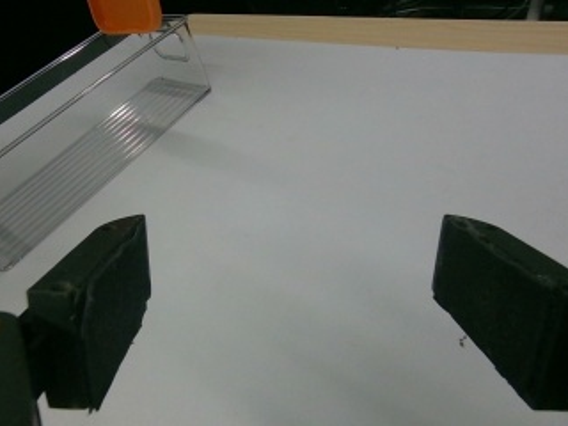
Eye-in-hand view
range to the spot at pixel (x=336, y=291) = 0.208 m
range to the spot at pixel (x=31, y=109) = 0.371 m
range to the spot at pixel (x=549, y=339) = 0.066 m
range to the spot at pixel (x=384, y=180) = 0.254 m
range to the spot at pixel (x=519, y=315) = 0.072 m
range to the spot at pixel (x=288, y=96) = 0.345 m
